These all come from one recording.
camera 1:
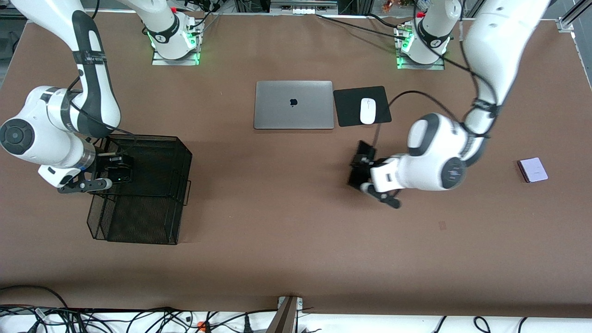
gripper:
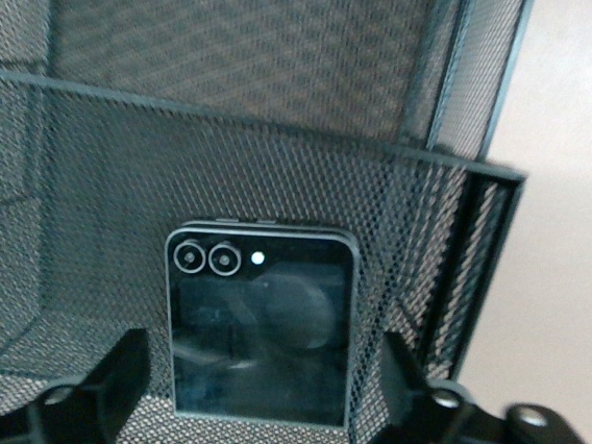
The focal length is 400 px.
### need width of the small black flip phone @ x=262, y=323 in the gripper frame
about 2.9 inches

